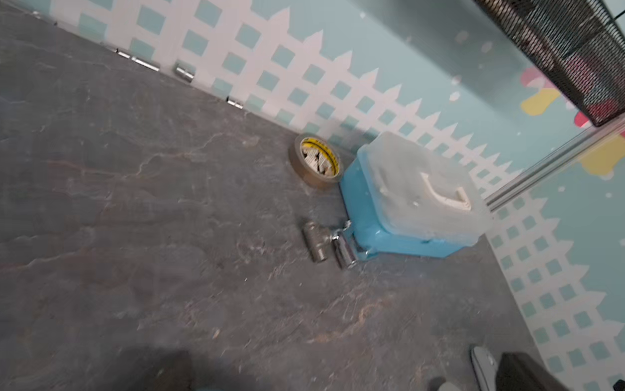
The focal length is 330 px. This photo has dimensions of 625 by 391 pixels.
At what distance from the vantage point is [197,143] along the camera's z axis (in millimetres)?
463

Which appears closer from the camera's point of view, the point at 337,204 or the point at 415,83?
the point at 337,204

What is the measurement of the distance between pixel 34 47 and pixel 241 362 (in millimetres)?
400

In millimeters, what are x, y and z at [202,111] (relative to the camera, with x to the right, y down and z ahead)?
(-158, -116, 500)

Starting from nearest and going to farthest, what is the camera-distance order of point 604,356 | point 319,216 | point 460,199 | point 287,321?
1. point 287,321
2. point 319,216
3. point 460,199
4. point 604,356

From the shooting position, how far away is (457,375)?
507 mm

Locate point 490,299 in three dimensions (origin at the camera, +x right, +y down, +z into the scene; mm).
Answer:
(382, 207, 689)

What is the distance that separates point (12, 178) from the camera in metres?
0.321

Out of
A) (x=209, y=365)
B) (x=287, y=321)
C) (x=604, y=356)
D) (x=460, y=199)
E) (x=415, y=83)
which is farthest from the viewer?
(x=604, y=356)

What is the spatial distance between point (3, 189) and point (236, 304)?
22.6 centimetres

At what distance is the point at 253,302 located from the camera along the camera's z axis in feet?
1.265

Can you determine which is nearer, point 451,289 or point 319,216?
point 319,216

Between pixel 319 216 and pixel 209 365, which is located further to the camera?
pixel 319 216

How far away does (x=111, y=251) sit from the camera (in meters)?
0.334

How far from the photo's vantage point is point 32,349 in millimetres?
268

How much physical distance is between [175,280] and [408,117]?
0.521m

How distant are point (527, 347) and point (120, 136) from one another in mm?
807

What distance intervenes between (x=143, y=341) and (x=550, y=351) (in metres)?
0.846

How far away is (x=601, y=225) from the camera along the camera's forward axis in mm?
705

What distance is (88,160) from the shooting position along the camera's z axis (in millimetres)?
368

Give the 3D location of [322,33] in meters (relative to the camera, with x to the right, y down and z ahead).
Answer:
(0.017, -0.240, 0.522)

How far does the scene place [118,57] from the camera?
465mm

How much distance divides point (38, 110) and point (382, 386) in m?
0.484
